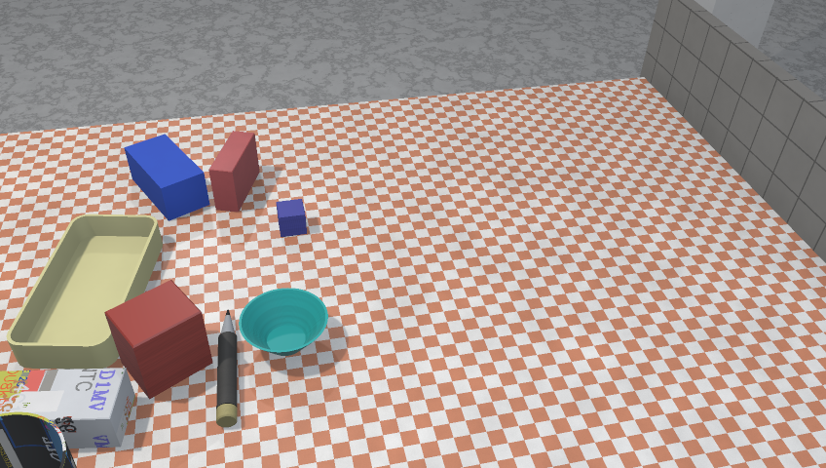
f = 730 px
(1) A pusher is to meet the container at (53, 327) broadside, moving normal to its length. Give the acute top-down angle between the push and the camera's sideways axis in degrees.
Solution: 2
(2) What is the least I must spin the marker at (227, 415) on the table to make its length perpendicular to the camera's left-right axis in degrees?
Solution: 12
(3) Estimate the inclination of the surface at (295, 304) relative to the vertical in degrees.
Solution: 36
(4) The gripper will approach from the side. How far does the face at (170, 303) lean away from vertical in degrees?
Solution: 90
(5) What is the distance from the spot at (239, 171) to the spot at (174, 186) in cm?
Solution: 7
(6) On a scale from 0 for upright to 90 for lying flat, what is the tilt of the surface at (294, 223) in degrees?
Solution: 0
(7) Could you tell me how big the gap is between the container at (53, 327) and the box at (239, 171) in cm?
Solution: 8
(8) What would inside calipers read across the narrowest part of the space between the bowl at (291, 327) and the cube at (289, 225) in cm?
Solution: 12
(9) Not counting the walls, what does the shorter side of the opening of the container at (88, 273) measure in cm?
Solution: 9
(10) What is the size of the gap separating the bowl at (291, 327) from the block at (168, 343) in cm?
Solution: 3
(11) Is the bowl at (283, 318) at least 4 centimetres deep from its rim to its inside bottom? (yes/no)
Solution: No
